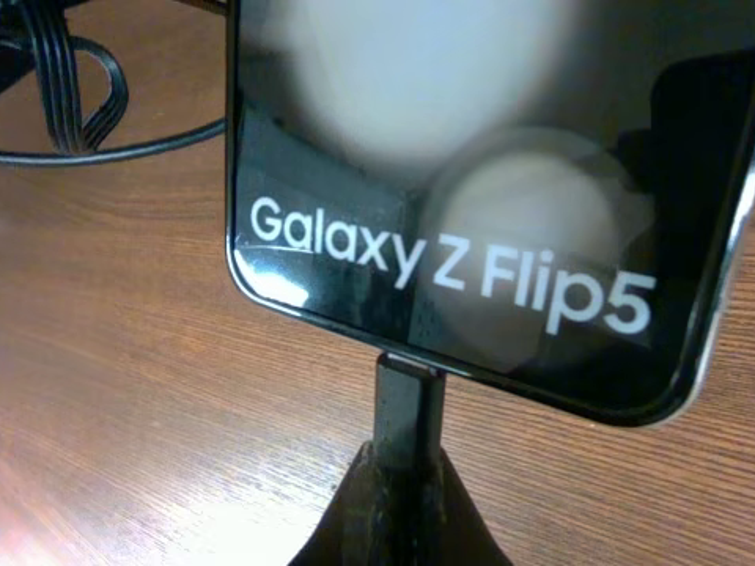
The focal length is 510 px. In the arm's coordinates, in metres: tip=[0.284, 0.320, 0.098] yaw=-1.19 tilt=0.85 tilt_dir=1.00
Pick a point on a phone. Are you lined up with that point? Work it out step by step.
Phone: pixel (499, 150)
Spot straight below the gripper: (580, 437)
Error right in the image ~ 0.034 m (as if seen from straight overhead; perspective puts the point's pixel left of the landing spot)
Error up in the image ~ 0.041 m
Image right, in the arm's axes = (cos(yaw), sin(yaw)) = (cos(-1.19), sin(-1.19)) = (0.372, -0.928)
Image up, in the arm's axes = (-sin(yaw), cos(yaw)) = (0.928, 0.372)
Move = error right * image right + error up * image up = 0.034 * (0.372, -0.928) + 0.041 * (0.928, 0.372) = (0.051, -0.016) m
New position = tip + move = (0.284, 0.320) + (0.051, -0.016) = (0.335, 0.304) m
Distance to move = sqrt(0.051**2 + (-0.016)**2) = 0.053 m
Lined up (within 0.02 m)? 0.053 >= 0.02, so no
